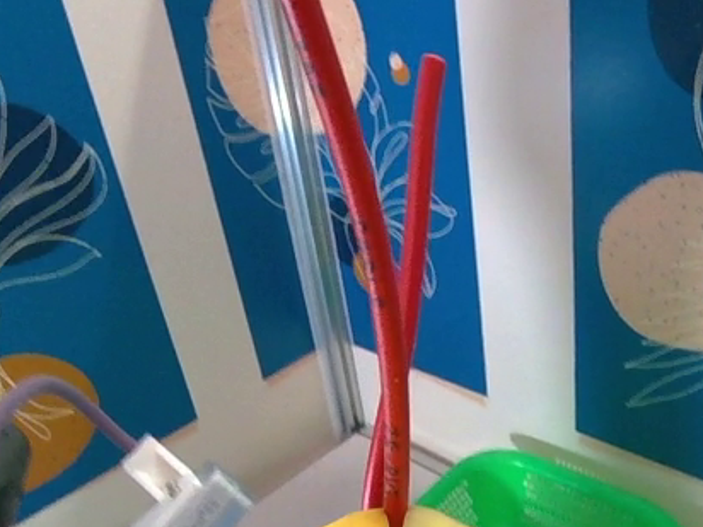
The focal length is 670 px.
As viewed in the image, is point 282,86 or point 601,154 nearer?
point 601,154

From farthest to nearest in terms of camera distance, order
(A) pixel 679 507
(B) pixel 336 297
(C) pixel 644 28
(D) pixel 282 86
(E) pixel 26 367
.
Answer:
1. (B) pixel 336 297
2. (D) pixel 282 86
3. (E) pixel 26 367
4. (A) pixel 679 507
5. (C) pixel 644 28

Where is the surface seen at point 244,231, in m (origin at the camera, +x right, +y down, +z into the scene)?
(-0.138, -0.041, 0.889)

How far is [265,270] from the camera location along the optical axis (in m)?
0.922

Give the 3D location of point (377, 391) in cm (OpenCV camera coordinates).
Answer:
(4.1, 19.5, 101.0)

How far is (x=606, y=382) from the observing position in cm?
68.4

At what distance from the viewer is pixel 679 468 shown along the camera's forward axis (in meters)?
0.651

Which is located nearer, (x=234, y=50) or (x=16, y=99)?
(x=16, y=99)

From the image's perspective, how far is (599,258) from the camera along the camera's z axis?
2.087 ft

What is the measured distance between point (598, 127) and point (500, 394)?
359 millimetres

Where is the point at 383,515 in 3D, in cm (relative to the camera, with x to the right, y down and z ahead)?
(0.4, 3.3, 8.5)

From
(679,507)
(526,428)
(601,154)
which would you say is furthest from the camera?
(526,428)

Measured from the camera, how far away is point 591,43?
22.41 inches

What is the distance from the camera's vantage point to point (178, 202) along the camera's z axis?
0.820 meters

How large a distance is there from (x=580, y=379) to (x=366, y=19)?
457 millimetres

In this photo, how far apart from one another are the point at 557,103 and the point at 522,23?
7.8 centimetres

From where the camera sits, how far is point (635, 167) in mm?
577

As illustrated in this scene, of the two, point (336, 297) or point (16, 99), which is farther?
point (336, 297)

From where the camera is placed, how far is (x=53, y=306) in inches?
29.19

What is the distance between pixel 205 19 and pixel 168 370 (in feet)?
1.391

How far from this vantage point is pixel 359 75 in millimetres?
791

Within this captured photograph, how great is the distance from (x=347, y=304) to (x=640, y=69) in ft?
1.785

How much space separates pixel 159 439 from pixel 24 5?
510 millimetres
